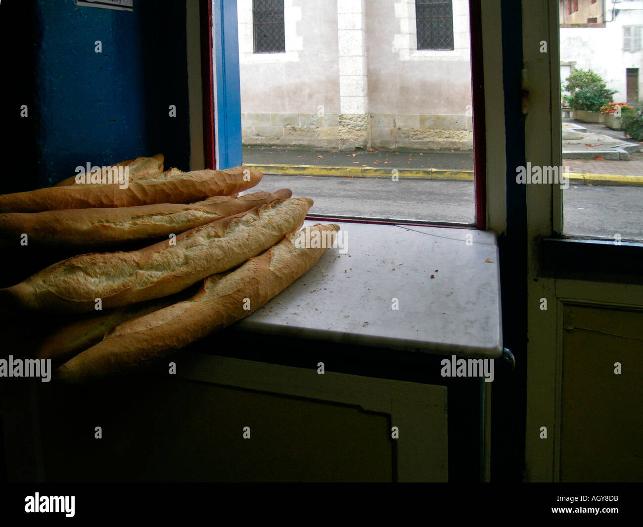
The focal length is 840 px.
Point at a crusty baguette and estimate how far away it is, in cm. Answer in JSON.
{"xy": [198, 311], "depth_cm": 141.6}
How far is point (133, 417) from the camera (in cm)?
153.5
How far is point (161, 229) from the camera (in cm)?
153.1
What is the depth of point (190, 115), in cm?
204.1
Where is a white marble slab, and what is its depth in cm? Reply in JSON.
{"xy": [404, 279], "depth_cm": 160.3}
